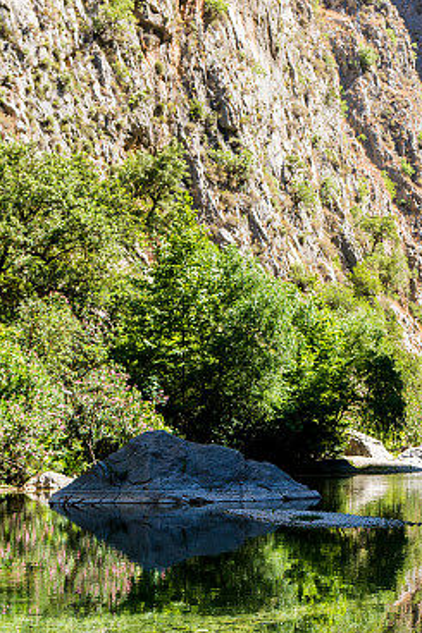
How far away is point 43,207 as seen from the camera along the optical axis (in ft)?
114

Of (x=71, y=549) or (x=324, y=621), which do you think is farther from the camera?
(x=71, y=549)

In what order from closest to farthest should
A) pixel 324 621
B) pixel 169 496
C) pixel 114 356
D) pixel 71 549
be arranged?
pixel 324 621 → pixel 71 549 → pixel 169 496 → pixel 114 356

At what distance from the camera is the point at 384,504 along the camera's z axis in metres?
26.1

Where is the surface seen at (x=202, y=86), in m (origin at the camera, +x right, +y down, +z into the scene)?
(-0.44, -14.60, 66.95)

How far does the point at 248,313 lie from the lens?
118 ft

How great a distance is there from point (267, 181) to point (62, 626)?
64.1 metres

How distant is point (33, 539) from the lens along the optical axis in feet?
53.4

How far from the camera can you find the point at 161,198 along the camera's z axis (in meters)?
56.5

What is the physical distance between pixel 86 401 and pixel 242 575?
18.7 m

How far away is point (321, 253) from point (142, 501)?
53887 millimetres

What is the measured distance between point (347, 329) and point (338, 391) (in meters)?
5.52

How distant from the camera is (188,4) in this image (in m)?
68.2

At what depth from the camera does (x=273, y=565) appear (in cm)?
1356

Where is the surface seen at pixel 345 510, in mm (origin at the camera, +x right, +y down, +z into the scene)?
(3199, 4630, 23682)

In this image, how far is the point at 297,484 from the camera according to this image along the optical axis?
2879 centimetres

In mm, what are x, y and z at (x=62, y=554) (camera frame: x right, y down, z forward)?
(-2098, 3382, 14284)

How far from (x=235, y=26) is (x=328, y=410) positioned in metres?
37.5

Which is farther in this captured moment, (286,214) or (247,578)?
(286,214)

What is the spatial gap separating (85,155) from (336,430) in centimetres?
1781

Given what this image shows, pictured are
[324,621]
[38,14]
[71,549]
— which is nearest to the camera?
[324,621]

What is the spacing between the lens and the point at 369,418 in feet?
165

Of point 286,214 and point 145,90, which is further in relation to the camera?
point 286,214
